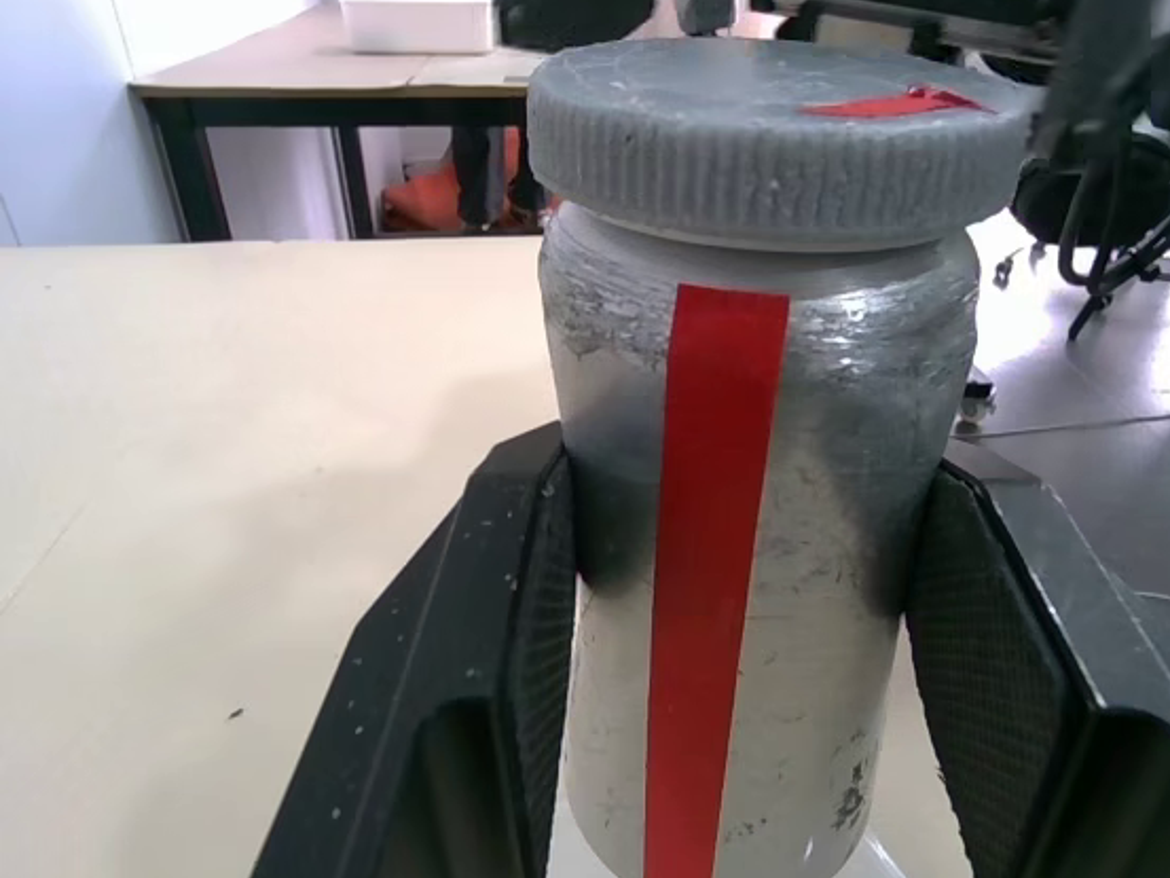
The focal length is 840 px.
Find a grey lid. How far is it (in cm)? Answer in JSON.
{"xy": [688, 140], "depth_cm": 6.2}
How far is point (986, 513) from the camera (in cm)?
7.5
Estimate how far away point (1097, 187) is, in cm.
33.9
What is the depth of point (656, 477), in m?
0.076
